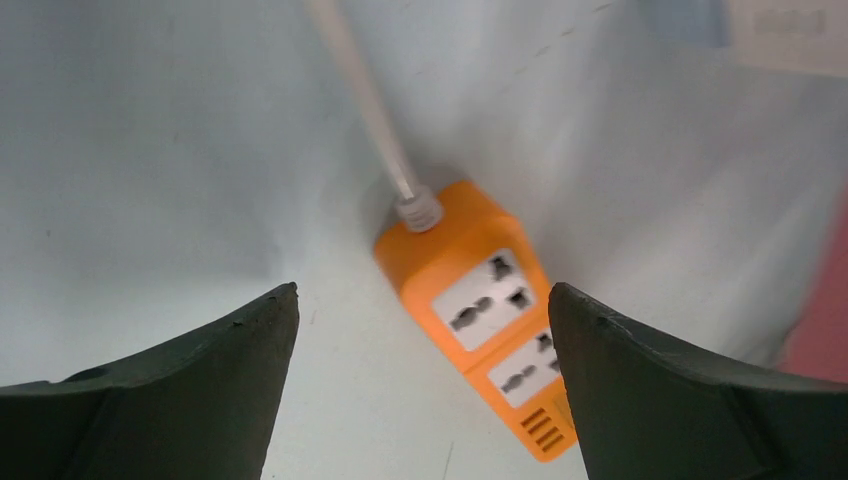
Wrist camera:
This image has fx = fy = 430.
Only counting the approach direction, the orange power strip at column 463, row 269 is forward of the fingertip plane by 0.8 centimeters.
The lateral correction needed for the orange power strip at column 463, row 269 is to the right.
